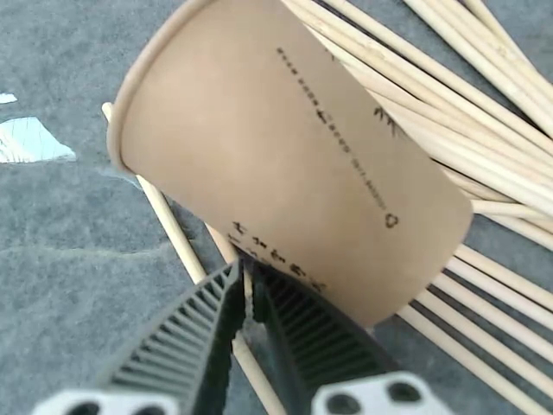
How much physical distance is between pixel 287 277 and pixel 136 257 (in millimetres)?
74

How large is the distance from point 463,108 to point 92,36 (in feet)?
0.560

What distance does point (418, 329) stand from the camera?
144 mm

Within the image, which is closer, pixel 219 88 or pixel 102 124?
pixel 219 88

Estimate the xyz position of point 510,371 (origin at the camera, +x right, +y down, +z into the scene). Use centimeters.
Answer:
(8.5, 5.9, 14.2)

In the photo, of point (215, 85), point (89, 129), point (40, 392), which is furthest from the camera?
point (89, 129)

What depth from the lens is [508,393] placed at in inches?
5.42

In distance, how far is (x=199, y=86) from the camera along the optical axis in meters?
0.092

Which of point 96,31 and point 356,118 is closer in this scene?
point 356,118

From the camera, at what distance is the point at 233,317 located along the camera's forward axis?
0.360 feet

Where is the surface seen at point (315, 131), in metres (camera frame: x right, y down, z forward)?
(0.009, -0.018, 0.093)

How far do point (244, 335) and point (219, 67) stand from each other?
0.099 meters

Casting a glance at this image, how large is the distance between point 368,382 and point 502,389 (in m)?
0.096

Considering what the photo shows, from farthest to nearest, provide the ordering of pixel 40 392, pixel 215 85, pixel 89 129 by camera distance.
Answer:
pixel 89 129 → pixel 40 392 → pixel 215 85

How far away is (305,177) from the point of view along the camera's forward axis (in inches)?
3.66

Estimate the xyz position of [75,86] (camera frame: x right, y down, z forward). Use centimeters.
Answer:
(-9.0, -5.4, 17.5)

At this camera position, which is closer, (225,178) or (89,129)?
(225,178)

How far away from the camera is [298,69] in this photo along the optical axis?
0.094m

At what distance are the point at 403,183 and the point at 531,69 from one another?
123mm

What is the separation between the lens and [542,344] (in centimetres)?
14.2

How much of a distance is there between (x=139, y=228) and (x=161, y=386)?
0.093m

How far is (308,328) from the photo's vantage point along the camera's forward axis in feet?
0.299

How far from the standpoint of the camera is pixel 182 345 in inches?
3.46
